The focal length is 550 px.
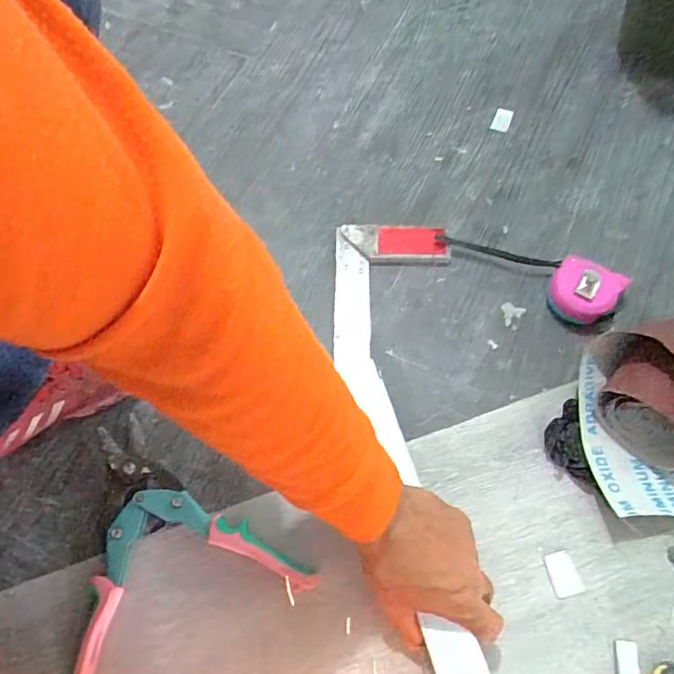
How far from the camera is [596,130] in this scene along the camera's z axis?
2.140 ft

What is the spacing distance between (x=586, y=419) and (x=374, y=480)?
270 millimetres

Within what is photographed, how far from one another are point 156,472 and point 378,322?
258 millimetres

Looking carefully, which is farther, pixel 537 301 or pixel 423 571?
pixel 537 301

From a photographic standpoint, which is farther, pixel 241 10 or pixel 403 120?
pixel 241 10

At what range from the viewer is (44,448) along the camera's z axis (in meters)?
0.51

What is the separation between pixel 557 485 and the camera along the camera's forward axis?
497 mm

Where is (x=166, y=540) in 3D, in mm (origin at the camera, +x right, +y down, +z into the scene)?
(-151, 179, 482)

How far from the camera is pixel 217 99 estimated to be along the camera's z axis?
698mm

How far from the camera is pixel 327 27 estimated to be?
2.376ft

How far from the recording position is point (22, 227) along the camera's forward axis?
0.15m

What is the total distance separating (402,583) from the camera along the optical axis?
385 mm

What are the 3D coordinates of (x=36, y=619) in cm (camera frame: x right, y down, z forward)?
(-25.4, 23.8, 46.2)

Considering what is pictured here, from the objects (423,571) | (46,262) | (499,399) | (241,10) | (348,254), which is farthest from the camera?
(241,10)

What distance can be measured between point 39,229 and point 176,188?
0.05 metres

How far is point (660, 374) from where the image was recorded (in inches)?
18.27

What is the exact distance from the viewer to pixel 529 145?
64.6 centimetres

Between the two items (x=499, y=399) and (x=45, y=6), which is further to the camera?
(x=499, y=399)

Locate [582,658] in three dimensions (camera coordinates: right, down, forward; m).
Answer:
(0.201, 0.263, 0.446)

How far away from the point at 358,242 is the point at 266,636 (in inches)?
15.09

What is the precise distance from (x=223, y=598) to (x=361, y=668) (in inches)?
5.03

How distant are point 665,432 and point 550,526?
0.439 feet

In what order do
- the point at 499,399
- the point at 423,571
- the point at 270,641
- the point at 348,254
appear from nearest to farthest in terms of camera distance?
the point at 423,571, the point at 270,641, the point at 499,399, the point at 348,254
